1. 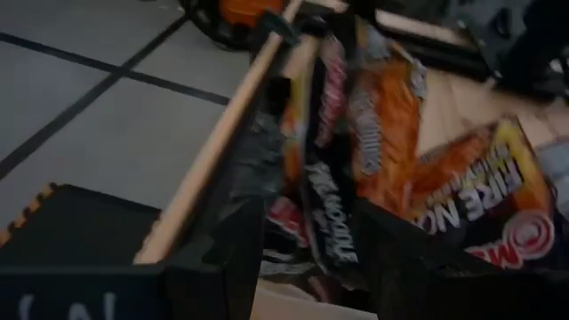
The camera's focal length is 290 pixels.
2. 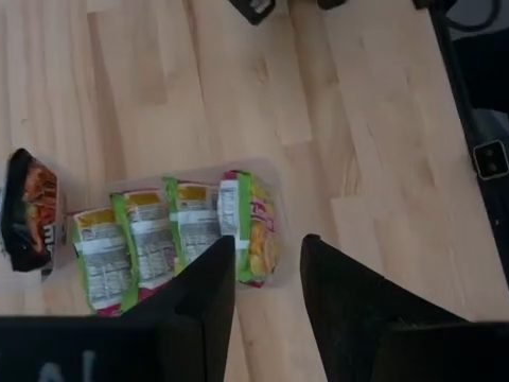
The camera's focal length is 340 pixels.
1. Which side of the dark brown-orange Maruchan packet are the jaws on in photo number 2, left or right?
right
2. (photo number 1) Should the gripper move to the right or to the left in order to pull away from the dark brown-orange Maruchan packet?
left
